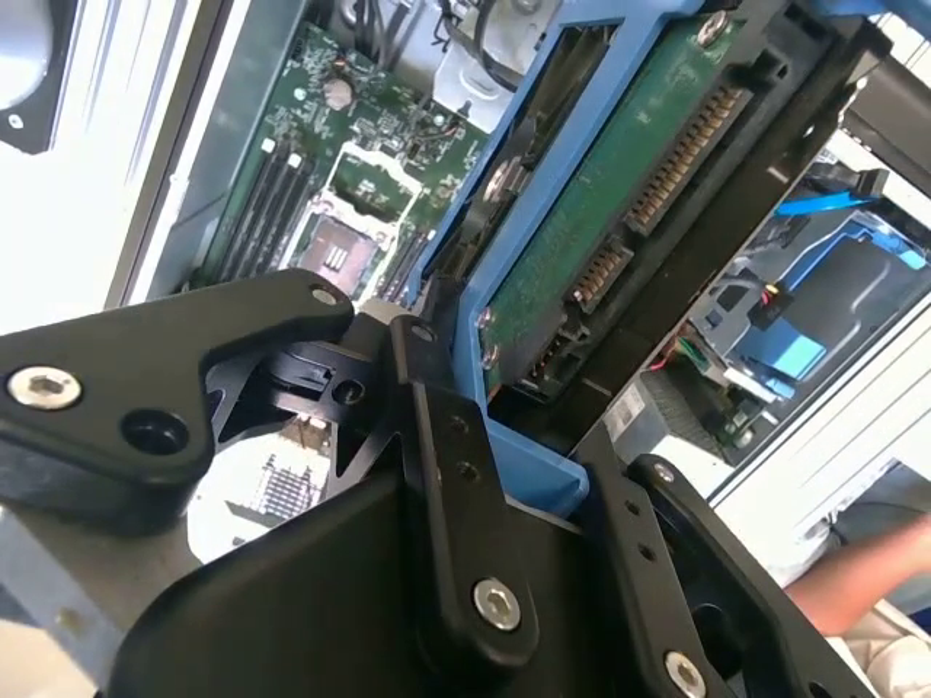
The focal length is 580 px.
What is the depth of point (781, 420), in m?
0.390
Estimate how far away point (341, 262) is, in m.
0.477
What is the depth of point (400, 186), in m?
0.449
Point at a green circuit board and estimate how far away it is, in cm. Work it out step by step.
Location: (677, 76)
Endpoints: (494, 345), (699, 43)
Size in the image = √((699 − 494)² + (345 − 43)²) = 365 px
Physical size ≈ 6.7 cm
Distance = focal length × physical size ÷ size in the image = 580 × 6.7 ÷ 365 = 10.6 cm
